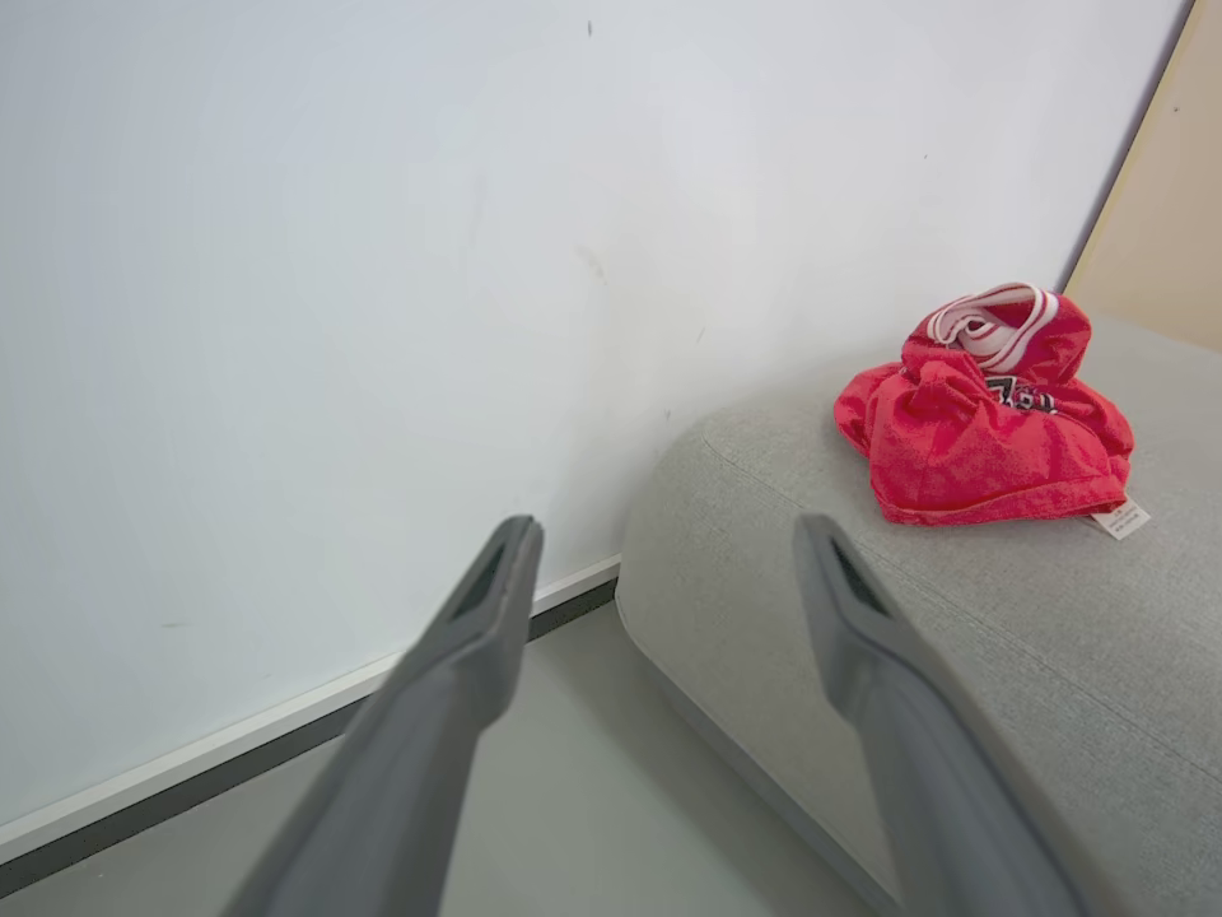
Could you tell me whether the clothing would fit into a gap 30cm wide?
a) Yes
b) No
a

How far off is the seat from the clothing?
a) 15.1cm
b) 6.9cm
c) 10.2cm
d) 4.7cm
a

